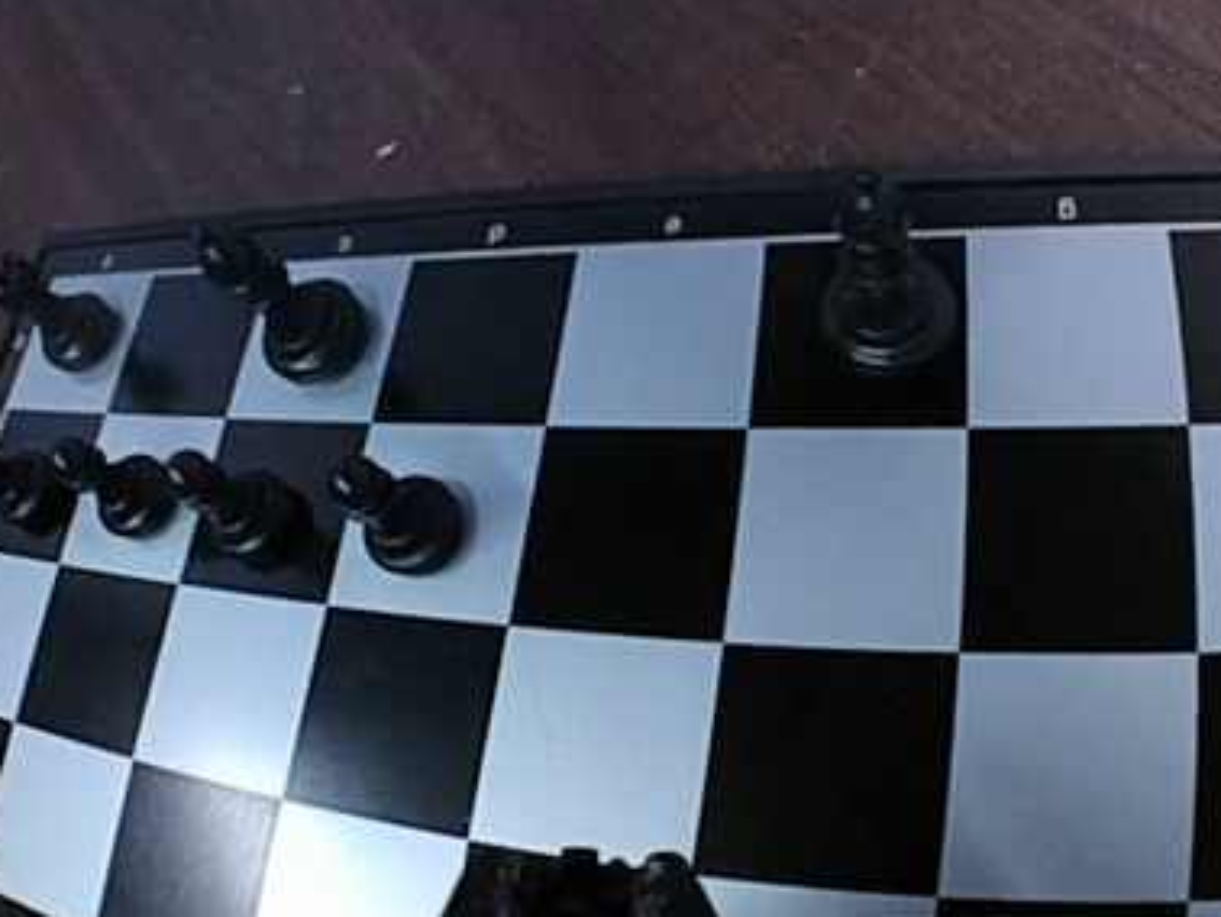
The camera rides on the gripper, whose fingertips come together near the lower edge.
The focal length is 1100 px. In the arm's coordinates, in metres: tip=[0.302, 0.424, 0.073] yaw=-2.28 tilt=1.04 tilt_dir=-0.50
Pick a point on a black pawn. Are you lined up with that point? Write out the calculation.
Black pawn: pixel (411, 518)
Where the gripper would land, going straight down: (579, 904)
Gap right in the picture ~ -0.037 m
Gap up in the picture ~ 0.058 m
Picture right, in the arm's axes = (cos(yaw), sin(yaw)) = (cos(-2.28), sin(-2.28)) = (-0.651, -0.759)
Picture up, in the arm's axes = (-sin(yaw), cos(yaw)) = (0.759, -0.651)
Move = gap right * picture right + gap up * picture up = -0.037 * (-0.651, -0.759) + 0.058 * (0.759, -0.651) = (0.068, -0.010) m
Target = tip + move = (0.302, 0.424) + (0.068, -0.010) = (0.370, 0.414) m
Length of the move = sqrt(0.068**2 + (-0.010)**2) = 0.069 m
Lined up (within 0.02 m)? 0.069 >= 0.02, so no
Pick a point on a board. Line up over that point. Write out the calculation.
Board: pixel (1044, 689)
Where the gripper would land, going straight down: (579, 904)
Gap right in the picture ~ 0.047 m
Gap up in the picture ~ 0.023 m
Picture right, in the arm's axes = (cos(yaw), sin(yaw)) = (cos(-2.28), sin(-2.28)) = (-0.651, -0.759)
Picture up, in the arm's axes = (-sin(yaw), cos(yaw)) = (0.759, -0.651)
Move = gap right * picture right + gap up * picture up = 0.047 * (-0.651, -0.759) + 0.023 * (0.759, -0.651) = (-0.013, -0.051) m
Target = tip + move = (0.302, 0.424) + (-0.013, -0.051) = (0.289, 0.373) m
Length of the move = sqrt((-0.013)**2 + (-0.051)**2) = 0.053 m
Lined up to begin with (within 0.02 m)? 0.053 >= 0.02, so no
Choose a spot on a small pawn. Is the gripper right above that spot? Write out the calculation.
Small pawn: pixel (75, 324)
Where the gripper would land, going straight down: (579, 904)
Gap right in the picture ~ -0.118 m
Gap up in the picture ~ 0.111 m
Picture right, in the arm's axes = (cos(yaw), sin(yaw)) = (cos(-2.28), sin(-2.28)) = (-0.651, -0.759)
Picture up, in the arm's axes = (-sin(yaw), cos(yaw)) = (0.759, -0.651)
Move = gap right * picture right + gap up * picture up = -0.118 * (-0.651, -0.759) + 0.111 * (0.759, -0.651) = (0.161, 0.017) m
Target = tip + move = (0.302, 0.424) + (0.161, 0.017) = (0.463, 0.441) m
Length of the move = sqrt(0.161**2 + 0.017**2) = 0.162 m
Lined up (within 0.02 m)? 0.162 >= 0.02, so no
